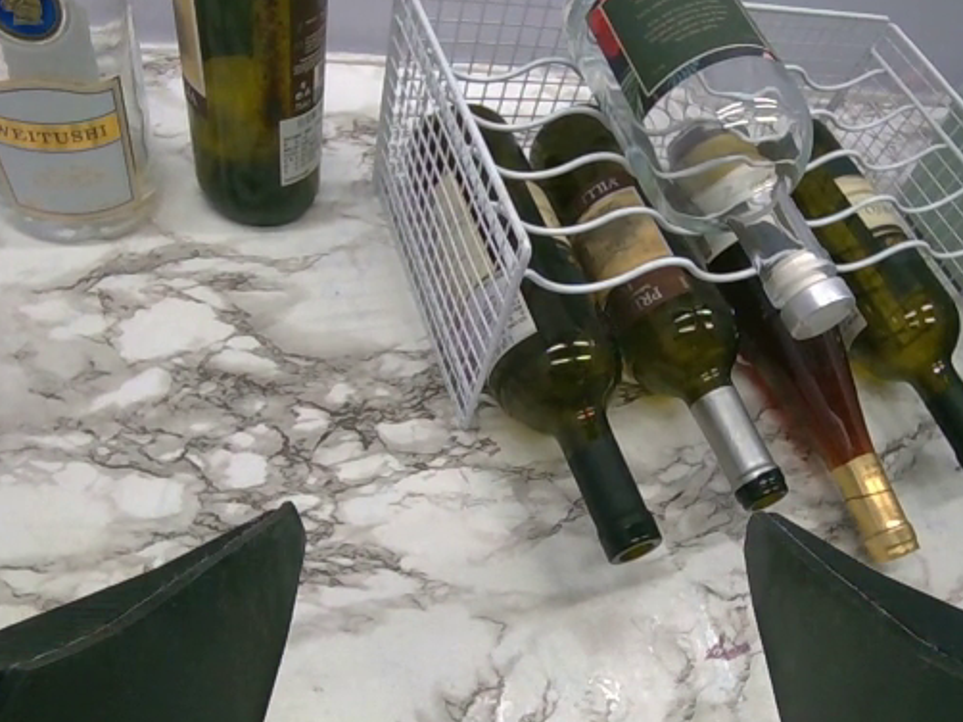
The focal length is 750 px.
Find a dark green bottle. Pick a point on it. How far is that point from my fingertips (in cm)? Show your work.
Where the fingertips would meet: at (522, 529), depth ~ 14.9 cm
Dark green bottle: at (250, 20), depth ~ 36.1 cm
Ahead = object depth - fingertip depth = 36.1 - 14.9 = 21.2 cm
Right of the fingertips ~ -14.2 cm
Down from the fingertips ~ -21.9 cm
Total distance = sqrt(ahead**2 + right**2 + down**2) = sqrt(21.2**2 + (-14.2)**2 + (-21.9)**2) = 33.6 cm
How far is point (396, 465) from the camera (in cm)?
41.1
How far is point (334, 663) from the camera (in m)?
0.349
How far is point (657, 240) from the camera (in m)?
0.446
